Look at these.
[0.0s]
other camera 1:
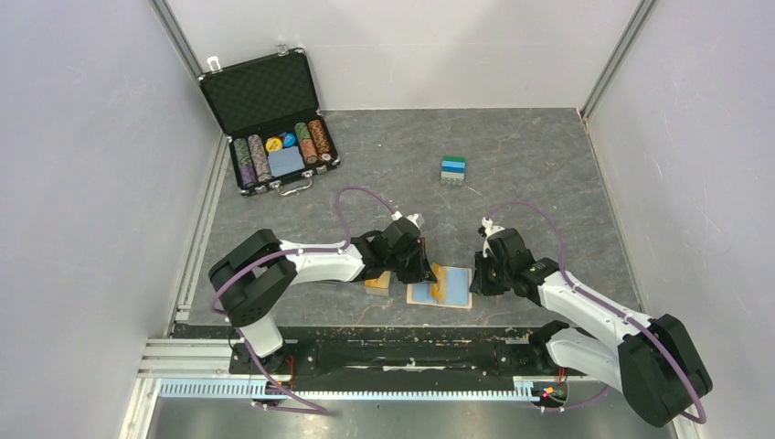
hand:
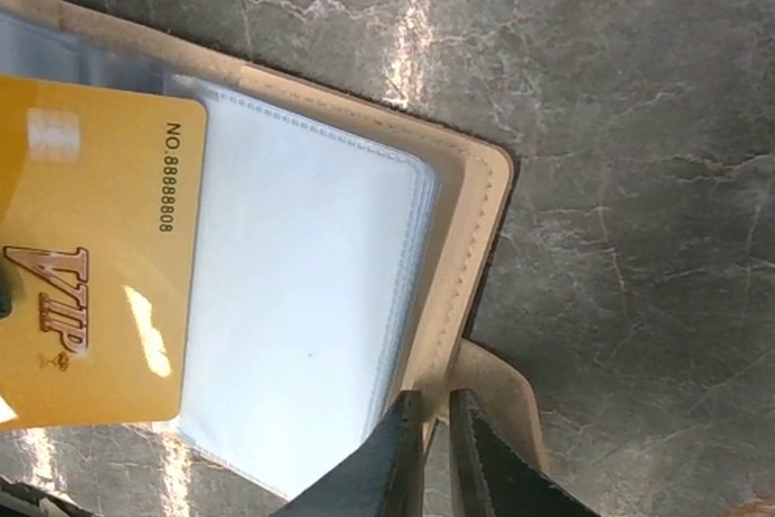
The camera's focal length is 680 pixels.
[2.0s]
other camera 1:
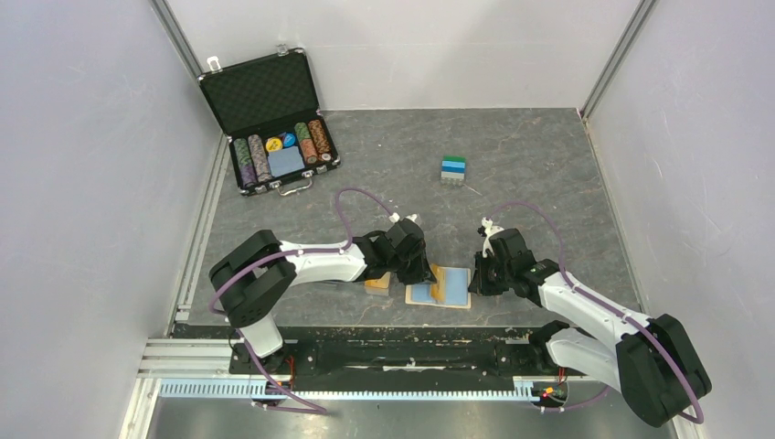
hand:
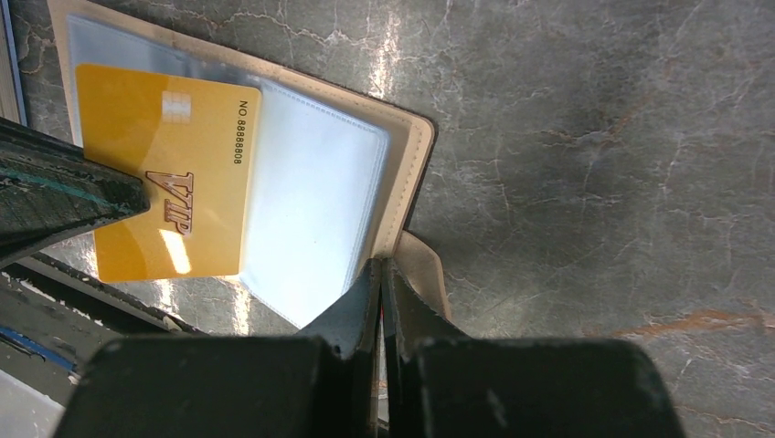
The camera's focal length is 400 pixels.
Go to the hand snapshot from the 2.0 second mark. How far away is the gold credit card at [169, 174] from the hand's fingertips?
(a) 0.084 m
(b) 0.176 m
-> a
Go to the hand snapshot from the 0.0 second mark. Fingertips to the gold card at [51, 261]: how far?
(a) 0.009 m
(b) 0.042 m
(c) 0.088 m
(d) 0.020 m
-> c
